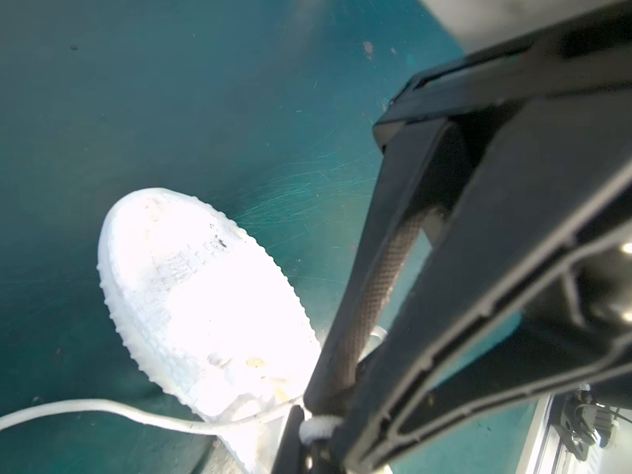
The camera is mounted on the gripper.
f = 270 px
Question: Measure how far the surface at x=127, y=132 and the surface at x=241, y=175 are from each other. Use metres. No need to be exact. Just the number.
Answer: 0.07

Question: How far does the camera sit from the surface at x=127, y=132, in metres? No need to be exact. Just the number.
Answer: 0.17

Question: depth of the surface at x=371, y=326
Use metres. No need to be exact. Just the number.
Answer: 0.06

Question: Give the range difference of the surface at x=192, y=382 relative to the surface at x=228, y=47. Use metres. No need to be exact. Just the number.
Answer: -0.10

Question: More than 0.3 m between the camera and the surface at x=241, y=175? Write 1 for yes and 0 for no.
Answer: 0

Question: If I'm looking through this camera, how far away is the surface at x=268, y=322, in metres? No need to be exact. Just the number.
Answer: 0.15

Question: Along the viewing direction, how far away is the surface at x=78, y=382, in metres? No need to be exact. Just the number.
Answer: 0.13

